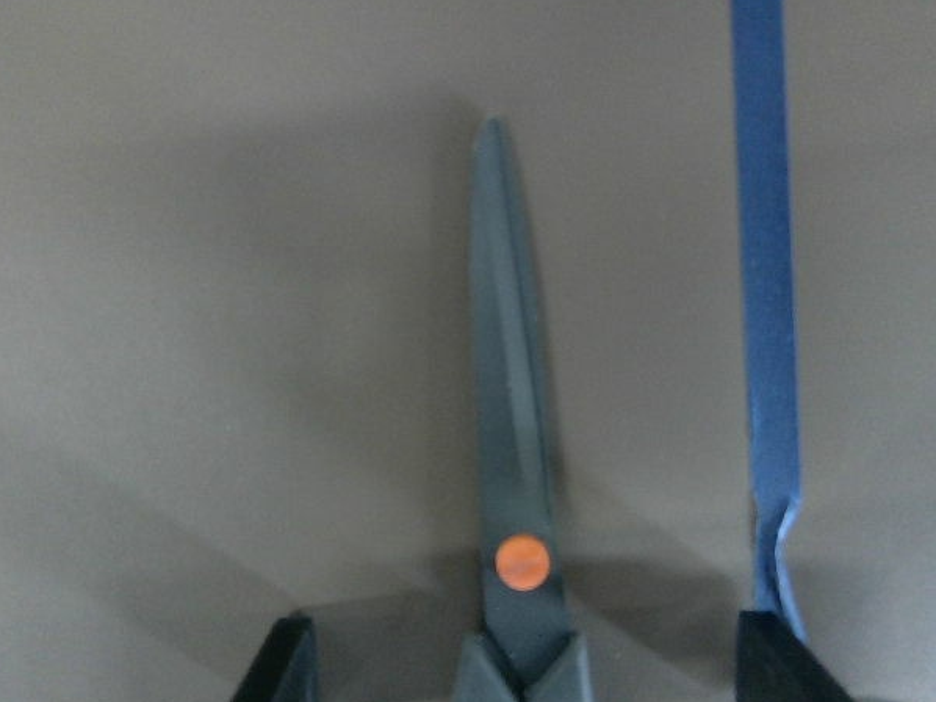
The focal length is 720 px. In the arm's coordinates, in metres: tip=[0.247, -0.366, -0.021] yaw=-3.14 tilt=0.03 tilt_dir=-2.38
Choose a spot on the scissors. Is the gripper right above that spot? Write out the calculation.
Scissors: at (522, 683)
Where the gripper would land: (521, 634)
Offset right in the image: about -0.003 m
Offset up in the image: about 0.000 m
Image right, in the arm's axes = (cos(yaw), sin(yaw)) = (cos(-3.14), sin(-3.14)) = (-1.000, -0.002)
Image up, in the arm's axes = (-sin(yaw), cos(yaw)) = (0.002, -1.000)
Move = offset right * image right + offset up * image up = -0.003 * (-1.000, -0.002) + 0.000 * (0.002, -1.000) = (0.003, 0.000) m
Target = tip + move = (0.247, -0.366) + (0.003, 0.000) = (0.250, -0.366) m
Distance to move = sqrt(0.003^2 + 0.000^2) = 0.003 m
Lined up (within 0.02 m)? 0.003 < 0.02, so yes
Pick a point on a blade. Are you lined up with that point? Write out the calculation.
Blade: at (526, 621)
Where the gripper would land: (521, 634)
Offset right in the image: about -0.002 m
Offset up in the image: about 0.012 m
Image right, in the arm's axes = (cos(yaw), sin(yaw)) = (cos(-3.14), sin(-3.14)) = (-1.000, -0.002)
Image up, in the arm's axes = (-sin(yaw), cos(yaw)) = (0.002, -1.000)
Move = offset right * image right + offset up * image up = -0.002 * (-1.000, -0.002) + 0.012 * (0.002, -1.000) = (0.002, -0.012) m
Target = tip + move = (0.247, -0.366) + (0.002, -0.012) = (0.249, -0.378) m
Distance to move = sqrt(0.002^2 + (-0.012)^2) = 0.012 m
Lined up (within 0.02 m)? 0.012 < 0.02, so yes
